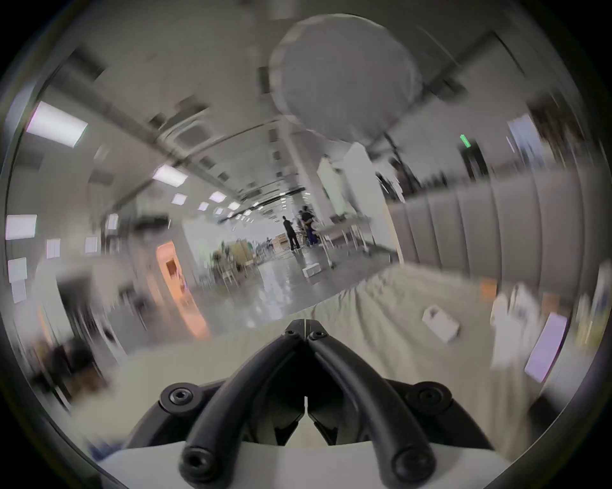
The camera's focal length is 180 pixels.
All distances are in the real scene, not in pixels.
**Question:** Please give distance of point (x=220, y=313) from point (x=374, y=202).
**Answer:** 3348 mm

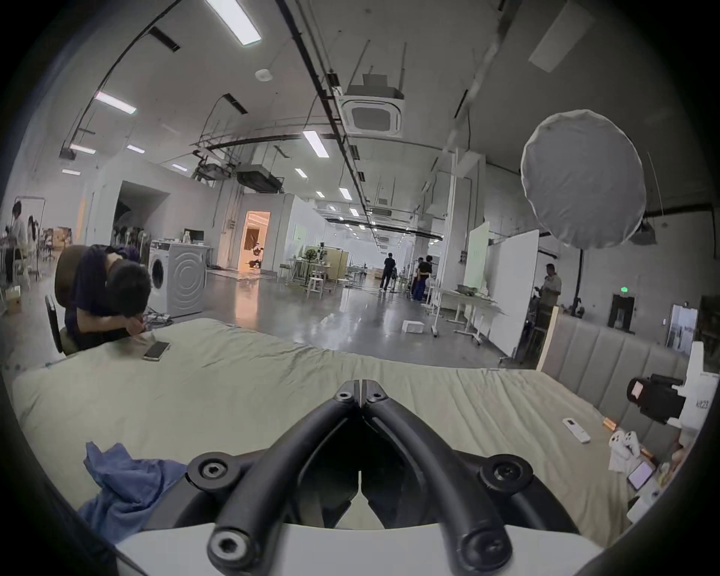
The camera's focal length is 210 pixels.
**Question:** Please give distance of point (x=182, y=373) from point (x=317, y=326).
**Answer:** 2449 mm

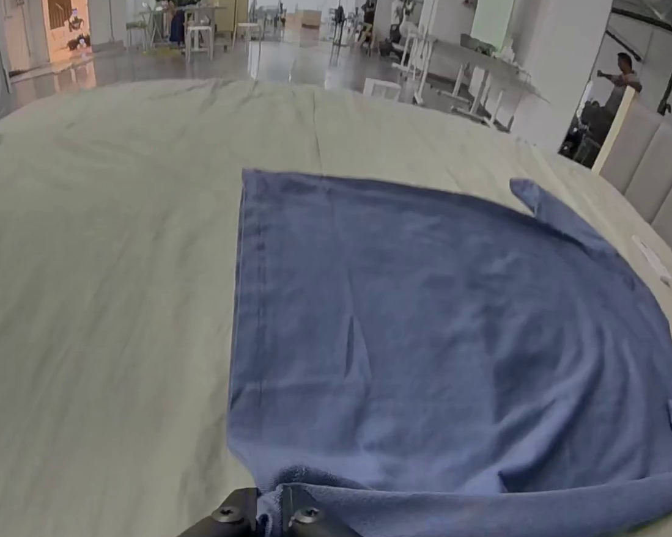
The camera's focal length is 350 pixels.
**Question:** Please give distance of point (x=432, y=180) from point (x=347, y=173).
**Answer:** 140 mm

